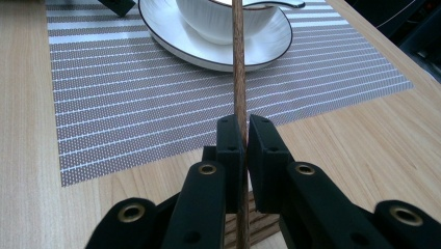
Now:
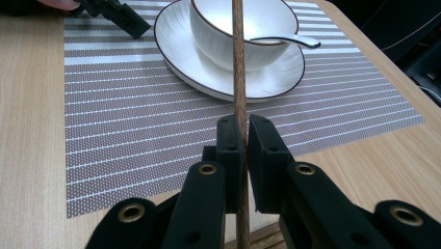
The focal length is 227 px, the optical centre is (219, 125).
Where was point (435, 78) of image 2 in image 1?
[426, 56]
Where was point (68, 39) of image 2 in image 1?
[51, 19]
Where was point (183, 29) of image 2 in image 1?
[169, 6]
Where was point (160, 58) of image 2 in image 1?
[148, 35]
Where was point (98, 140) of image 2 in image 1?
[88, 113]
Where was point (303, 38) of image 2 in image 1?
[287, 0]
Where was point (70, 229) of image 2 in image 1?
[66, 197]
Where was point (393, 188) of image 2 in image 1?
[384, 148]
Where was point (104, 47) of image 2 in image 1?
[89, 25]
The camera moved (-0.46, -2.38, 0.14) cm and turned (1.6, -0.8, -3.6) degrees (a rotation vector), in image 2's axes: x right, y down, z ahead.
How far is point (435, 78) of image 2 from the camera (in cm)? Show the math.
In image 1: (426, 56)
Lens distortion: small
Corrected for the turn = (426, 56) rotated by (-1.6, 0.8, 3.6) degrees = (434, 75)
Shift in y = 75 − 78 = -3 px, too small to triangulate
Depth ≈ 164.0 cm
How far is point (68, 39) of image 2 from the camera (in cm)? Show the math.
In image 1: (51, 19)
Lens distortion: small
Corrected for the turn = (51, 19) rotated by (-1.6, 0.8, 3.6) degrees = (65, 18)
Shift in y = 18 − 39 = -21 px
Pixels from centre = 18 − 125 = -107 px
Depth = (focal length × move down − pixels from centre × move ahead) / shift = (227 × (-2.38) − (-107) × 0.14) / (-21) = (-540.26 − (-14.98)) / (-21) = -525.28 / (-21) = 25.0 cm
